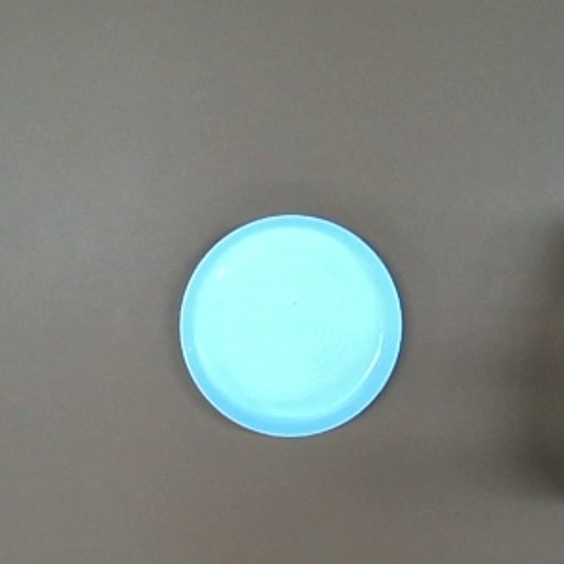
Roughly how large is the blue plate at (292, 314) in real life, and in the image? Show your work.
Actual size ≈ 18.6 cm
Opposite edges: (290, 215), (290, 436)
Apparent size = 436 - 215 = 221 px
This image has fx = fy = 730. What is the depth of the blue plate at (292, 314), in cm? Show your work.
Distance = focal length × actual size / apparent size = 730 × 18.6 / 221 = 61.4 cm
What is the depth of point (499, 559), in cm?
65.4
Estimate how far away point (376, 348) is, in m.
0.618
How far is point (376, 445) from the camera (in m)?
0.640
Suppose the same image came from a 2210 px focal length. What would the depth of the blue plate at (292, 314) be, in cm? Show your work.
Distance = focal length × actual size / apparent size = 2210 × 18.6 / 221 = 186.0 cm
